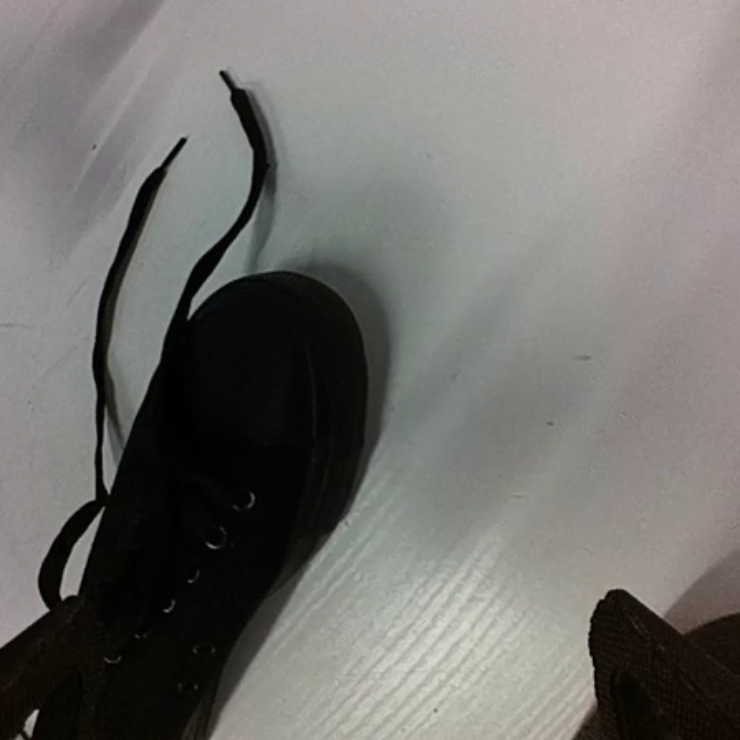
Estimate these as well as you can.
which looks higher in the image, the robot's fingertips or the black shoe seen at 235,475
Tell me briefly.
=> The black shoe seen at 235,475 is higher in the image.
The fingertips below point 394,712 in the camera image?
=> No.
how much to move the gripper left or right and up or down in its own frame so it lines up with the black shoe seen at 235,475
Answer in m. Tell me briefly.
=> Go 0.038 meters left and 0.029 meters down.
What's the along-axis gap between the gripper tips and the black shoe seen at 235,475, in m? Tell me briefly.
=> That'd be 0.078 meters.
